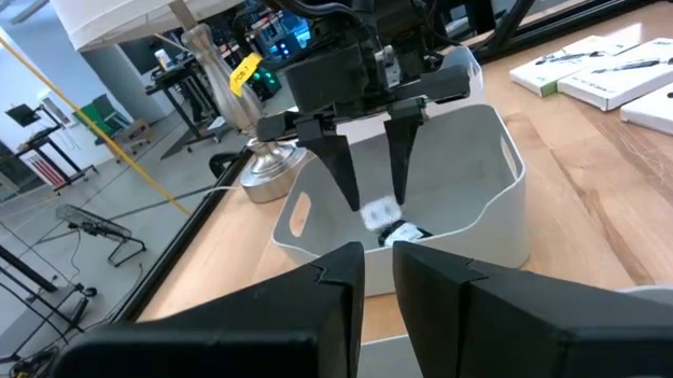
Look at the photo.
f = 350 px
Camera distance of the point at (204,13)? No need to be exact. -> 0.5 meters
Camera distance of the point at (234,176)? No need to be exact. -> 0.7 meters
Camera distance of the point at (8,152)? No need to be exact. -> 4.1 meters
Camera distance of the point at (156,71)? No need to be exact. -> 3.7 meters
